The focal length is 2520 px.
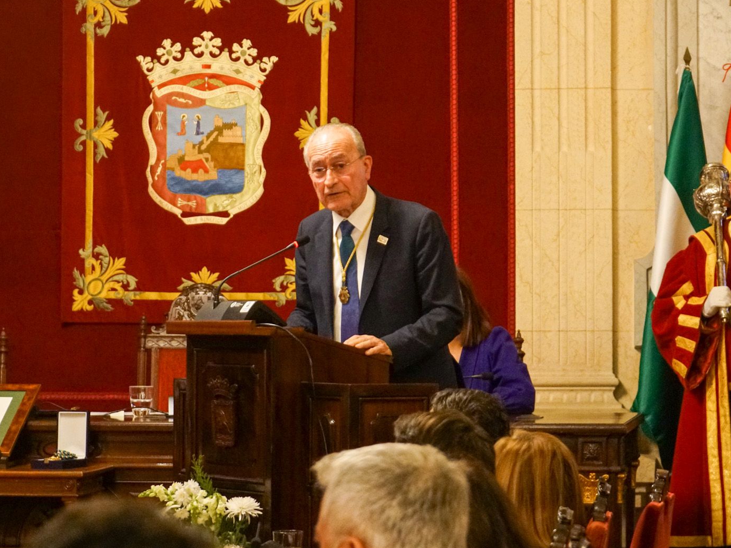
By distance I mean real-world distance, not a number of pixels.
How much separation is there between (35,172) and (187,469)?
26.0ft

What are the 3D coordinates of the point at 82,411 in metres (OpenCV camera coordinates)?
(-1.14, 0.56, 10.15)

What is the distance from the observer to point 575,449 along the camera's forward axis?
36.0 ft

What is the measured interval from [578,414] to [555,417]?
403 mm

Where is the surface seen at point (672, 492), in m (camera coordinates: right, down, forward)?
(1.39, 0.99, 11.42)

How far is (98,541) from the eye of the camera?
1954mm

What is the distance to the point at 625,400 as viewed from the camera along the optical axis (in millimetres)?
13387

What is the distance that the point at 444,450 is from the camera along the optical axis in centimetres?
484

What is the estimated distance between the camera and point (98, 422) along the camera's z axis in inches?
410

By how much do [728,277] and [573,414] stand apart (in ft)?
5.31

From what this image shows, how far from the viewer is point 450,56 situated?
13.8m

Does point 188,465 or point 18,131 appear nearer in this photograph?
point 188,465

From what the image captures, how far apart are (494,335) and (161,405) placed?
2.13 metres

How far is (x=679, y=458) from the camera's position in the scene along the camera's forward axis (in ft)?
36.7

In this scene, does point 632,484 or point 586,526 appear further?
point 632,484

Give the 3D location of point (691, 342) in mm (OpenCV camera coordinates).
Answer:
(1436, 303, 11101)

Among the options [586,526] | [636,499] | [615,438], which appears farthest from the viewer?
[636,499]

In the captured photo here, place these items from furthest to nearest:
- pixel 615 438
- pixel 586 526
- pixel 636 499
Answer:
1. pixel 636 499
2. pixel 615 438
3. pixel 586 526

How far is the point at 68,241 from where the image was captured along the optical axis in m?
14.1

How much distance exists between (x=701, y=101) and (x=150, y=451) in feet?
13.1

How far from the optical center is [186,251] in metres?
14.1

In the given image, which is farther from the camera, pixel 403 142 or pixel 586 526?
pixel 403 142

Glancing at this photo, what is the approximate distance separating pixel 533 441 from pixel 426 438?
521mm
